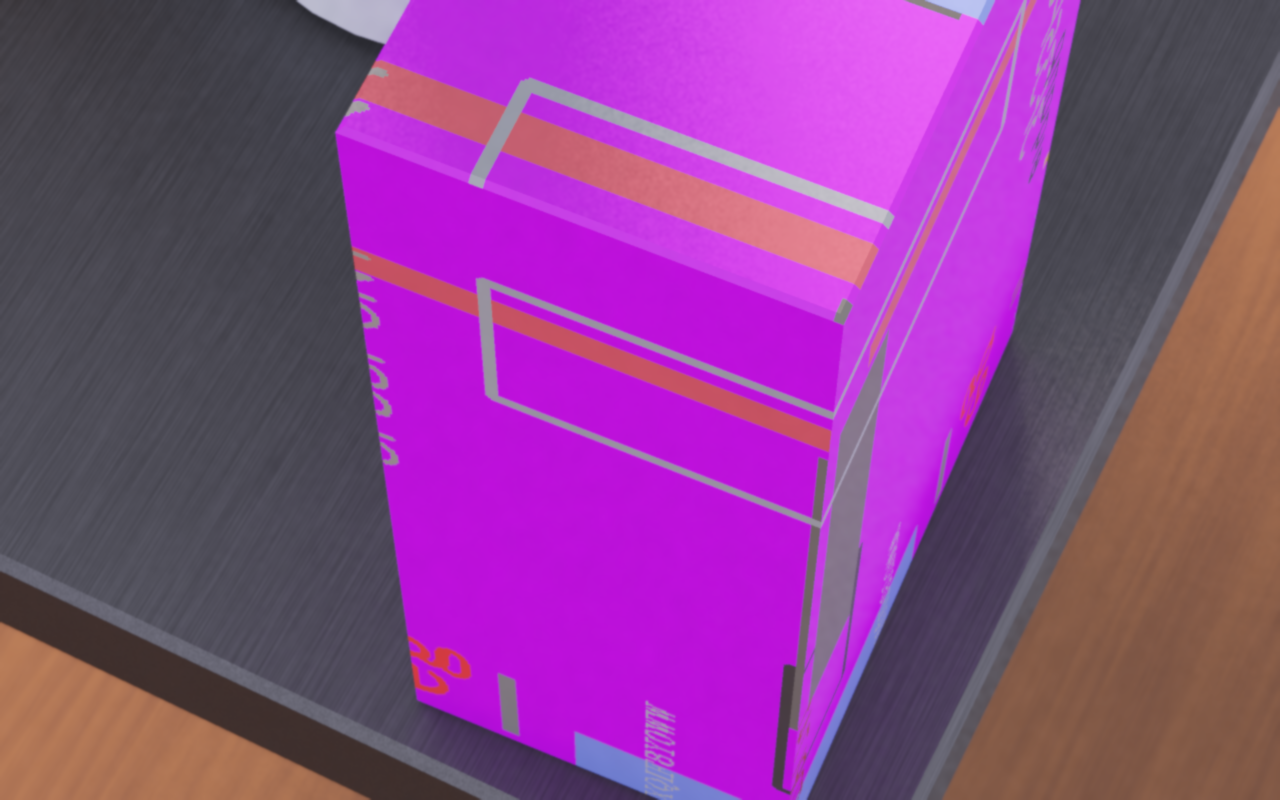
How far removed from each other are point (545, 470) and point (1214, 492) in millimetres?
1158

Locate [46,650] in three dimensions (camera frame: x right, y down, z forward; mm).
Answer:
(-266, 112, 1540)

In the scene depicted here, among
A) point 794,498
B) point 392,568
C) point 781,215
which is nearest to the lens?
point 781,215

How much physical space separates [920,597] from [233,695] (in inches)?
4.45

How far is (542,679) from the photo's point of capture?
0.519 metres

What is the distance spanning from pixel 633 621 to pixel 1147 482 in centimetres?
112.0

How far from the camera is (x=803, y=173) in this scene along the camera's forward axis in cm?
39.5

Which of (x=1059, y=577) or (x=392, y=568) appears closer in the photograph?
(x=392, y=568)

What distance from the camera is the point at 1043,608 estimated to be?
5.087 ft

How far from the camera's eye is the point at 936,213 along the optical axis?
42.8cm

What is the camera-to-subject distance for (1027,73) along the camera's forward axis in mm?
465

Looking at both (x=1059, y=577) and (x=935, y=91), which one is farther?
(x=1059, y=577)

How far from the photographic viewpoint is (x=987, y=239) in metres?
0.493

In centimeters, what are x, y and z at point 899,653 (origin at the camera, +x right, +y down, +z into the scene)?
(4.2, 4.1, 55.4)

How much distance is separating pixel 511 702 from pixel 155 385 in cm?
9.0

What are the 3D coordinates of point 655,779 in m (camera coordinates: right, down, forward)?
(0.002, 0.059, 0.535)

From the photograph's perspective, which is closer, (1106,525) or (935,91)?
(935,91)

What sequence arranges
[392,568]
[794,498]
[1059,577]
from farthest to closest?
[1059,577] > [392,568] > [794,498]

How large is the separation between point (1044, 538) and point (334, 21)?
155 mm

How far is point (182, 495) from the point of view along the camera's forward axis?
56.7cm

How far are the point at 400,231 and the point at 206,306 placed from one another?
0.177 metres

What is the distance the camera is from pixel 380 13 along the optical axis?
595 millimetres

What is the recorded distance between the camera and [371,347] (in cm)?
44.4
